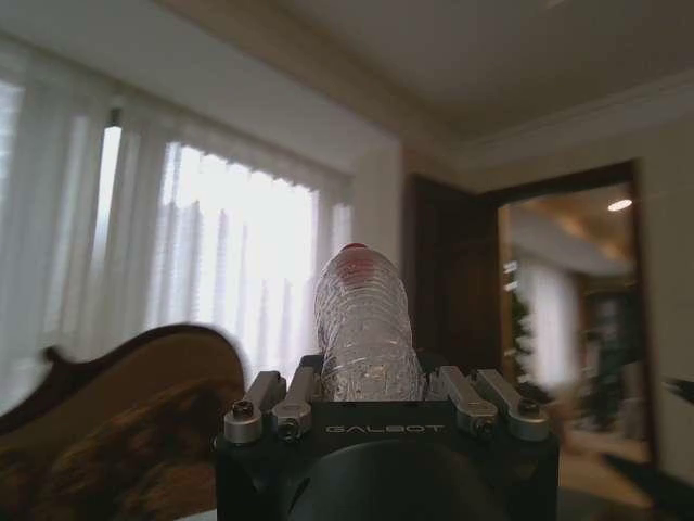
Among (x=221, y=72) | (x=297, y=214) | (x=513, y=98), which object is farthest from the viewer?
(x=297, y=214)

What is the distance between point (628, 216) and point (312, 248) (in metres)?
2.013

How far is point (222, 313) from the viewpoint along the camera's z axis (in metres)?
2.626

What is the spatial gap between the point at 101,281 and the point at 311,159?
1644mm

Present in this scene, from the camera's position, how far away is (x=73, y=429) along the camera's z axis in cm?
144.1

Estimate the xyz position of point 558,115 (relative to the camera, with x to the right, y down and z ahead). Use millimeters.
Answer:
(1306, -928, 2634)

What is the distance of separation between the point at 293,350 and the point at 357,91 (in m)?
1.719

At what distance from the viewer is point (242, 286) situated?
8.984 ft

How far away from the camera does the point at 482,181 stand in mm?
2993

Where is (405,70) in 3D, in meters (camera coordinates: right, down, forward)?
(0.307, -1.056, 2.305)

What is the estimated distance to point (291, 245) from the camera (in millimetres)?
3058

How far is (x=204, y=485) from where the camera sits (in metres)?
1.343

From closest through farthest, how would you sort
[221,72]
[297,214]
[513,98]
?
1. [221,72]
2. [513,98]
3. [297,214]

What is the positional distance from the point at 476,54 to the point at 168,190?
182.5 cm

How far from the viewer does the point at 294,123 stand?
8.110 feet

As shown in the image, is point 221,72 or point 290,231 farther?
point 290,231

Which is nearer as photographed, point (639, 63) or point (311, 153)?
point (639, 63)

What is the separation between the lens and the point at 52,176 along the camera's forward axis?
2.043 m

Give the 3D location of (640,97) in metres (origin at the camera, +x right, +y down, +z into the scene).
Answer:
(1.612, -0.929, 2.341)

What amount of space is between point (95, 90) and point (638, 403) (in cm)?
327.5

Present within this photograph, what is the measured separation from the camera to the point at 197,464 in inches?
56.51

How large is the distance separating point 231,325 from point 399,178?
4.478 ft

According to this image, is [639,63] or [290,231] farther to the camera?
[290,231]
